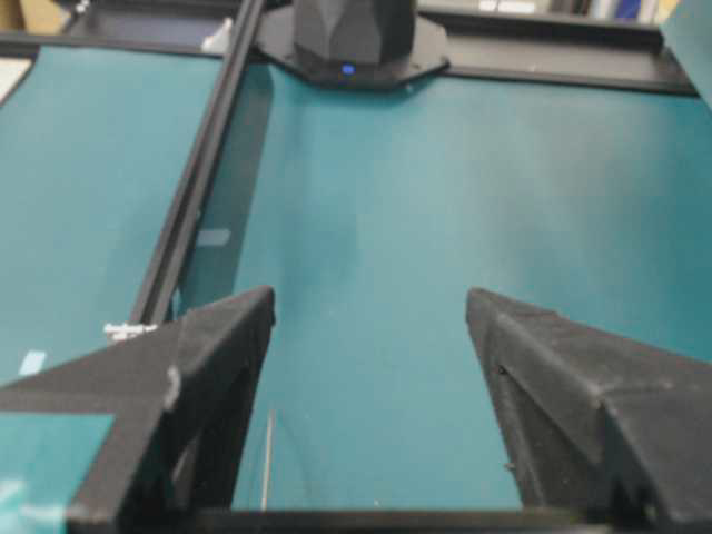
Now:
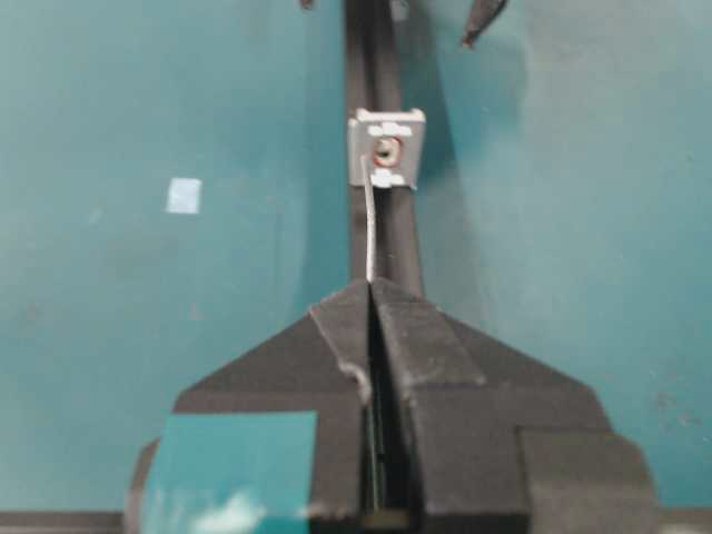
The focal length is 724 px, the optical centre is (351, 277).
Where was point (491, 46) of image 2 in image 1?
[278, 267]
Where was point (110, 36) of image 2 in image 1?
[20, 251]
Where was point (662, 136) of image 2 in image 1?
[372, 337]
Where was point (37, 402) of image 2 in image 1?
out of view
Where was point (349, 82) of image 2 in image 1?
[139, 300]
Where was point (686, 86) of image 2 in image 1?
[405, 302]
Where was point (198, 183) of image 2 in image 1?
[44, 356]
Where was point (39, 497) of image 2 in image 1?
out of view
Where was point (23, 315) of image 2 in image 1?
out of view
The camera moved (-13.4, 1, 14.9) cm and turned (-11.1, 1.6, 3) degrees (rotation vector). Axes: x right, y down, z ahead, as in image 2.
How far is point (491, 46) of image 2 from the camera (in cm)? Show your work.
Same point in image 1: (278, 267)
Lens distortion: small
Corrected for the turn = (278, 267) rotated by (11.1, -1.6, -3) degrees = (252, 129)
Shift in x = 252 - 491 = -239 px
Pixels from centre = 252 - 351 = -99 px
Depth = (focal length × move right - pixels from centre × move ahead) / shift = (724 × (-13.4) - (-99) × 14.9) / (-239) = (-9701.6 - (-1475.1)) / (-239) = -8226.5 / (-239) = 34.4 cm
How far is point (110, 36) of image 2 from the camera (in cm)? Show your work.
Same point in image 1: (20, 251)
Lens distortion: small
Corrected for the turn = (20, 251) rotated by (11.1, -1.6, -3) degrees = (-18, 125)
Shift in x = -18 - 110 = -128 px
Pixels from centre = -18 - 351 = -369 px
Depth = (focal length × move right - pixels from centre × move ahead) / shift = (724 × (-13.4) - (-369) × 14.9) / (-128) = (-9701.6 - (-5498.1)) / (-128) = -4203.5 / (-128) = 32.8 cm
